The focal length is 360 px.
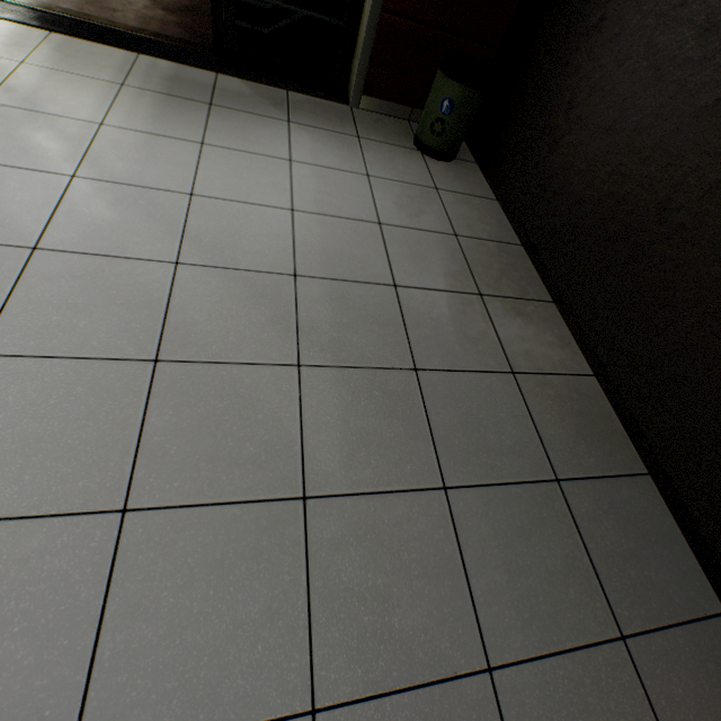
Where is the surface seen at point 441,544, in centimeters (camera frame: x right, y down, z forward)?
(26, 60, 118)

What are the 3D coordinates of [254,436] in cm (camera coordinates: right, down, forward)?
(-36, 26, 121)

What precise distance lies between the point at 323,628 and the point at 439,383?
96cm

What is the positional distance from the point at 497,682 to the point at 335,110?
3380 mm

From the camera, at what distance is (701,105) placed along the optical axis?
152 centimetres

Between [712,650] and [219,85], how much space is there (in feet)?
12.7

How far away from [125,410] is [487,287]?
1.79 metres

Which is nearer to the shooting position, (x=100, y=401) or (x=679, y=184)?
(x=100, y=401)

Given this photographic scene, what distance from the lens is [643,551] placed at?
1.35 meters

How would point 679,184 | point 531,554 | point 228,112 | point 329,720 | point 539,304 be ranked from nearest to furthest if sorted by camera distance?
1. point 329,720
2. point 531,554
3. point 679,184
4. point 539,304
5. point 228,112

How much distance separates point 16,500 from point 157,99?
2.37 metres

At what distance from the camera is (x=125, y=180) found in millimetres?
1743

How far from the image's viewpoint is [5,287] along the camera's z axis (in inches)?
50.4

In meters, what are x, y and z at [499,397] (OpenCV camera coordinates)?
(0.62, 0.16, 1.59)

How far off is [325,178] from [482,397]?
5.29 ft

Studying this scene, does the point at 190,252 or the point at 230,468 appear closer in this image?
the point at 230,468

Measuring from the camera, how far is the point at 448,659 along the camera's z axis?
101 cm

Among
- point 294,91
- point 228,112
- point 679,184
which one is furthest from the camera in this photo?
point 294,91

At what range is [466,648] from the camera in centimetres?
103

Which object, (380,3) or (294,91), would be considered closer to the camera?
(380,3)

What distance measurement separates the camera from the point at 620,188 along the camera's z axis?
6.08 feet

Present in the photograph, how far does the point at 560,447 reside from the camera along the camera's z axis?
1525 mm

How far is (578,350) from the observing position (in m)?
1.92
